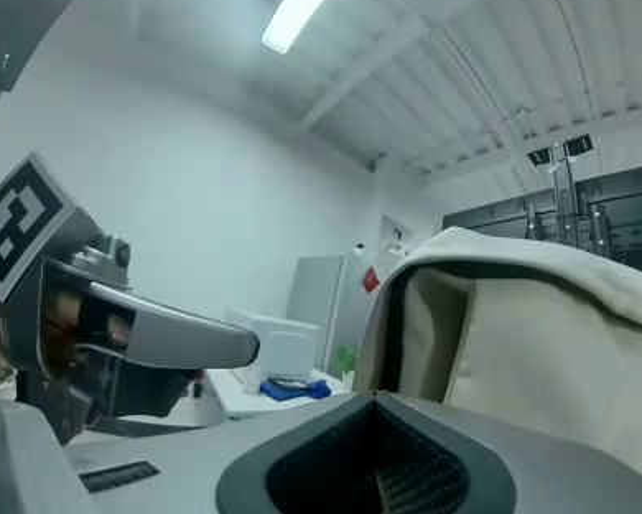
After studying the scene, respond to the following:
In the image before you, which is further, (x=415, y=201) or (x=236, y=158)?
(x=415, y=201)

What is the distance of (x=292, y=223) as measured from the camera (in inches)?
88.15

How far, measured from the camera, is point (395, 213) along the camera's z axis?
8.724 ft

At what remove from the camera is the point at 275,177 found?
2.200 meters

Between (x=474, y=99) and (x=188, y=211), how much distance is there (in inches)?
98.81

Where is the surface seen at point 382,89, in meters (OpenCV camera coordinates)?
(0.485, -1.496, 1.935)

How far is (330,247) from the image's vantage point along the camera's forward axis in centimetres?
239.4

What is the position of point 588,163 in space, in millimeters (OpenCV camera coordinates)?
(2665, -1016, 1553)

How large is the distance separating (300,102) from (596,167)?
317.5 cm

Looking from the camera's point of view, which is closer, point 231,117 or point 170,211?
point 170,211

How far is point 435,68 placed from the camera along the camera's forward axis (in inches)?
61.98

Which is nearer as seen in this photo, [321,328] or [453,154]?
[321,328]

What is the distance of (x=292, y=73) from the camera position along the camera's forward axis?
77.46 inches

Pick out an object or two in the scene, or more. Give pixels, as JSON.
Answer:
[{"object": "bag", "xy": [560, 356]}]

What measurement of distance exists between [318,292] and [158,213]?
130.5 cm

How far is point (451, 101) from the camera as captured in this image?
179.5 centimetres

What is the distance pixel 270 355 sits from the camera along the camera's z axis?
99.1cm

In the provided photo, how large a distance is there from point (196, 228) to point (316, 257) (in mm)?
941
